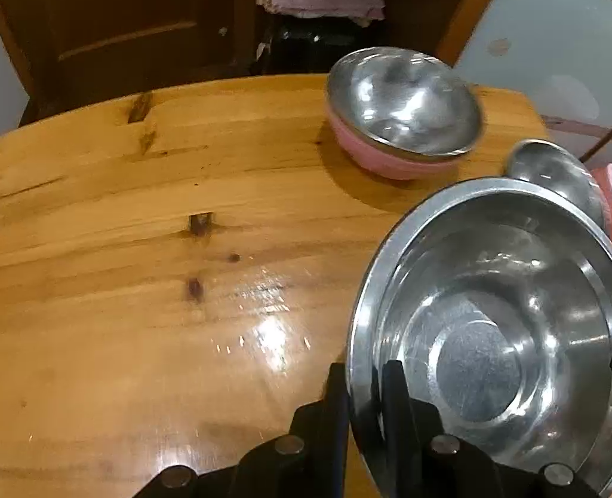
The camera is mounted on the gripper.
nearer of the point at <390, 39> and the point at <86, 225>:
point at <86, 225>
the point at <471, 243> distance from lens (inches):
5.8
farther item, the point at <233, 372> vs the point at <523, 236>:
point at <233, 372>
